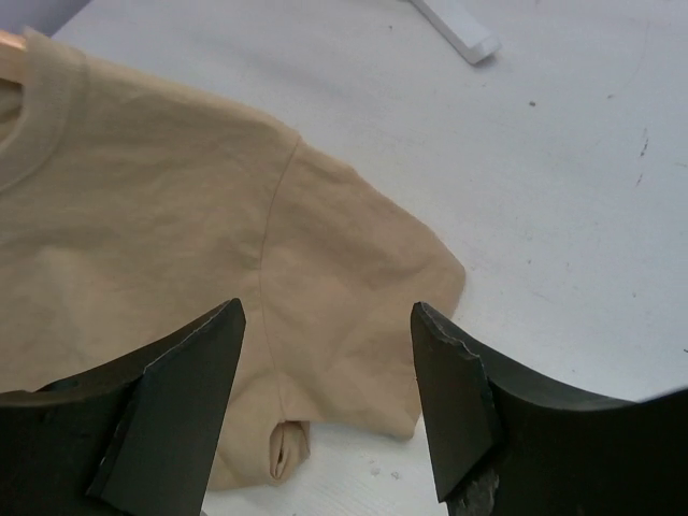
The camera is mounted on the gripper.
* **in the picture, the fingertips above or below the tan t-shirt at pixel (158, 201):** Below.
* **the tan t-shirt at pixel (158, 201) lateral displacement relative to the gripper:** Left: 12 cm.
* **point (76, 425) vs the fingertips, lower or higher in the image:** Lower.
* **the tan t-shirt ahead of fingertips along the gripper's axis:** 12 cm.
